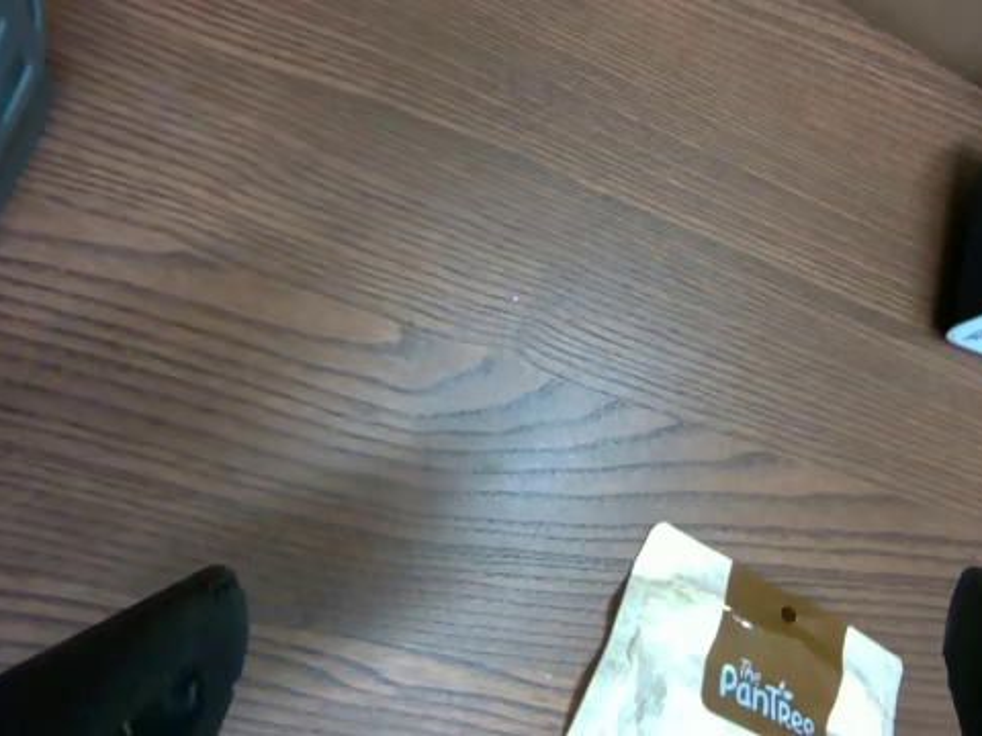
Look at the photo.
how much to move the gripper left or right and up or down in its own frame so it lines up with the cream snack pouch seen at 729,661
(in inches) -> It's 2.4 in to the right and 6.6 in down.
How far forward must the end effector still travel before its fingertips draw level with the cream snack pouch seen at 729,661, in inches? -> Approximately 5.2 in.
